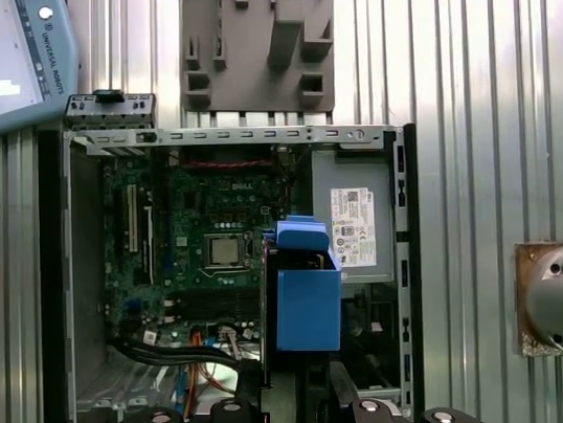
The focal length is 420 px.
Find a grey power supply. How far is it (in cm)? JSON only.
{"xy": [355, 215], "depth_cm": 41.1}
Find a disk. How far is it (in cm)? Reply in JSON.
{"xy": [308, 298], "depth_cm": 12.7}
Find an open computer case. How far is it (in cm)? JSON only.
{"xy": [52, 266], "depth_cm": 38.0}
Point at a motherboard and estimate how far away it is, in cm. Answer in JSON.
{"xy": [198, 224], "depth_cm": 54.0}
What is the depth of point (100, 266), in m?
0.518
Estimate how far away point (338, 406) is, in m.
0.121
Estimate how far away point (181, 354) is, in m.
0.469
